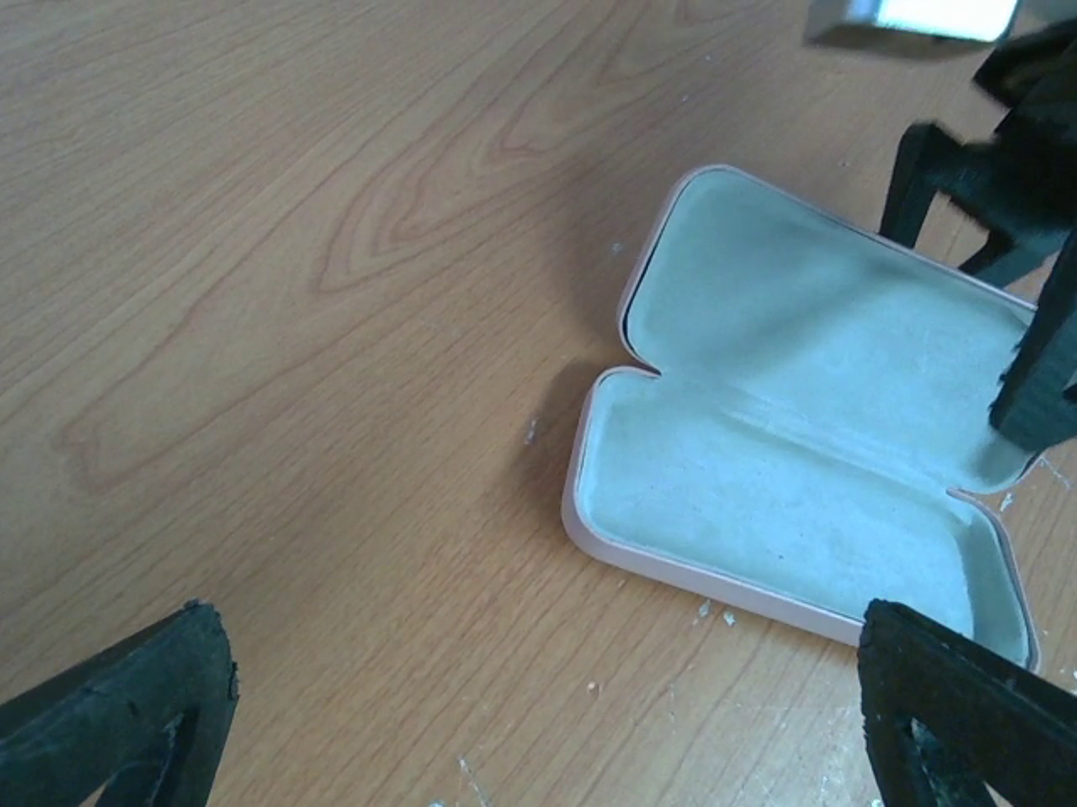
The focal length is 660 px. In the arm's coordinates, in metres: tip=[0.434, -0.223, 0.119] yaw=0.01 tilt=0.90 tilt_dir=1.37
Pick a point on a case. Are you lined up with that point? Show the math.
Case: at (779, 471)
Spot straight below the gripper: (448, 680)
Offset right in the image ≈ 0.113 m
Offset up in the image ≈ 0.070 m
Image right, in the arm's axes = (cos(yaw), sin(yaw)) = (cos(0.01), sin(0.01)) = (1.000, 0.010)
Image up, in the arm's axes = (-sin(yaw), cos(yaw)) = (-0.010, 1.000)
Move = offset right × image right + offset up × image up = 0.113 × (1.000, 0.010) + 0.070 × (-0.010, 1.000) = (0.112, 0.071) m
Target = tip + move = (0.434, -0.223) + (0.112, 0.071) = (0.546, -0.152) m
Distance to move = √(0.112² + 0.071²) = 0.133 m
Lined up (within 0.02 m)? 0.133 ≥ 0.02, so no
